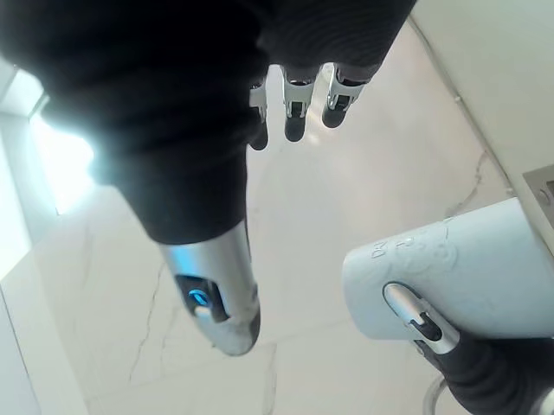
[INFO] closer to camera (the cup at pixel (459, 281) vs the spot at (262, 239)): cup at pixel (459, 281)
[INFO] the spot at (208, 289)-the spot at (352, 113) closer to camera: spot at (208, 289)
[INFO] the spot at (503, 263) camera distance (cm): 11.8
[INFO] range to the spot at (394, 122) (cm): 63.7
